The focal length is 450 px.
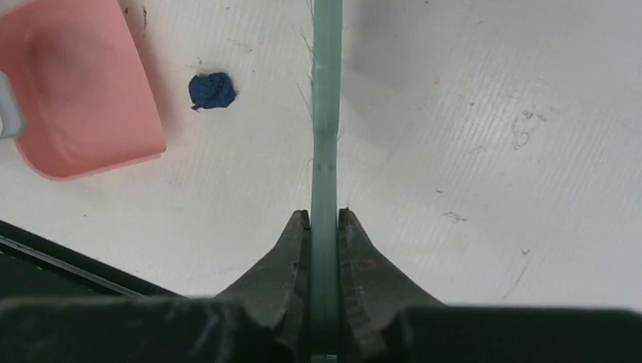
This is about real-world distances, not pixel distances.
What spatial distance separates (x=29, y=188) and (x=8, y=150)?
0.039 metres

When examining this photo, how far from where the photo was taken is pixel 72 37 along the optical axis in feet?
1.196

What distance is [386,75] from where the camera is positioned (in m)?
0.325

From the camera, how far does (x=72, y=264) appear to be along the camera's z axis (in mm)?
444

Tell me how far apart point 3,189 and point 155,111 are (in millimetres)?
186

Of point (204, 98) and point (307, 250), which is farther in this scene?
point (204, 98)

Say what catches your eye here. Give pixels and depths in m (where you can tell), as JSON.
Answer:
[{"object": "dustpan", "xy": [73, 92], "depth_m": 0.379}, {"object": "teal hand brush", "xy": [326, 71]}, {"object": "navy wad", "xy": [212, 89], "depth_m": 0.343}]

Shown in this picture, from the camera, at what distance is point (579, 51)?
29.6cm

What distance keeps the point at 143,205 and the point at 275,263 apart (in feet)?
1.109

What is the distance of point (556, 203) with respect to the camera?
1.079 feet

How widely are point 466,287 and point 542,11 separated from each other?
216mm

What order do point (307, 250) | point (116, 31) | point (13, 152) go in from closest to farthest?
point (307, 250) → point (116, 31) → point (13, 152)

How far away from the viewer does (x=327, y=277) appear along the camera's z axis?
0.113 metres

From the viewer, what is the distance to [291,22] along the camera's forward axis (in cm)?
32.7

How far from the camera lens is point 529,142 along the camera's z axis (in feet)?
1.048

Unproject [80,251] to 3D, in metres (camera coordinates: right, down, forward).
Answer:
(-0.231, 0.067, 0.427)

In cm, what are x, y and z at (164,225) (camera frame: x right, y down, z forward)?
(-14.2, 3.9, 40.1)

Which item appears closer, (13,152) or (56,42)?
(56,42)
